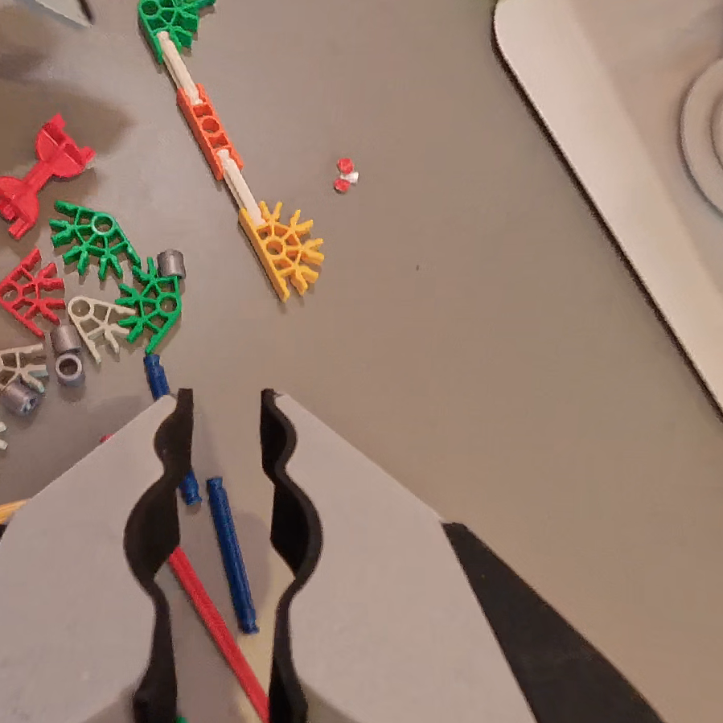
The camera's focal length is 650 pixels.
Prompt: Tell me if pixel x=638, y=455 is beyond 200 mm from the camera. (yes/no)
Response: Yes.

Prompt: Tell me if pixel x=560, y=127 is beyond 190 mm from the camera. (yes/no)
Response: Yes.

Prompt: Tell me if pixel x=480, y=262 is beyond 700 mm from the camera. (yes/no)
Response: No.

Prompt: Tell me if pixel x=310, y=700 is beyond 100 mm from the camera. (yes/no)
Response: No.

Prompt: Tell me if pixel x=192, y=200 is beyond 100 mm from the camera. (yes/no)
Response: Yes.

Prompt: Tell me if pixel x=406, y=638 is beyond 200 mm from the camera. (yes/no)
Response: No.

